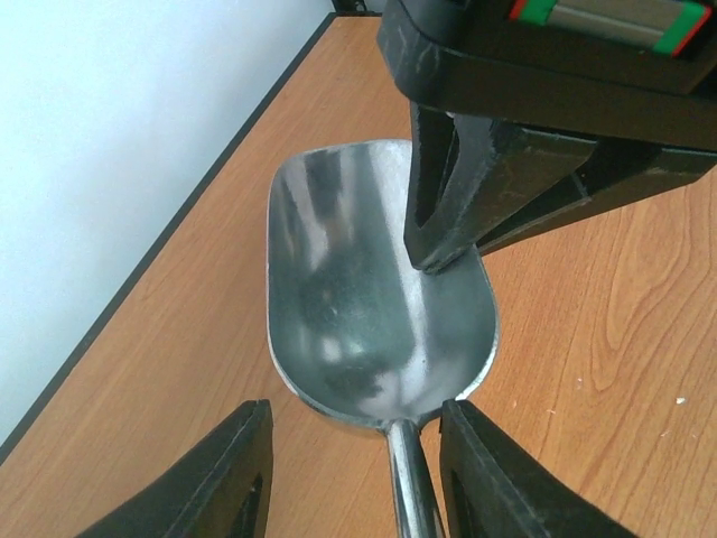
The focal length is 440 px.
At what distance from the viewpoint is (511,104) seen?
65 mm

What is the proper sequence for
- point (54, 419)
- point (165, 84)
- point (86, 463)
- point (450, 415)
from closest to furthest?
point (450, 415) < point (86, 463) < point (54, 419) < point (165, 84)

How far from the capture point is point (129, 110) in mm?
396

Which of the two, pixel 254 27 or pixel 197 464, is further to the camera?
pixel 254 27

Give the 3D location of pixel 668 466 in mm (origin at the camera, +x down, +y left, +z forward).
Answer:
(97, -156, 215)

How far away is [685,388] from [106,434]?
1.283 feet

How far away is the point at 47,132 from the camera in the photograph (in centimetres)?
34.9

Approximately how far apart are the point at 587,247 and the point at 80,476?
40.2 centimetres

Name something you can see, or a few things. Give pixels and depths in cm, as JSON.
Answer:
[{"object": "metal scoop", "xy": [370, 291], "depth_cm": 14.8}]

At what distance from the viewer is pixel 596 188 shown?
0.090m

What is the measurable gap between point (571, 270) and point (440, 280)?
0.186m

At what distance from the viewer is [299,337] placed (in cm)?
13.4

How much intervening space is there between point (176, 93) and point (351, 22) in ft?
0.733

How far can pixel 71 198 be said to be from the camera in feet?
1.245

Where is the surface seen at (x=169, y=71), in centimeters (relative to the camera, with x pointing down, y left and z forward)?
(-19.1, 17.6, 41.5)

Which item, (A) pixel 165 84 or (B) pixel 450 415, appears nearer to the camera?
(B) pixel 450 415

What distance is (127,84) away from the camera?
387mm

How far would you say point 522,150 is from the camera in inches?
2.93
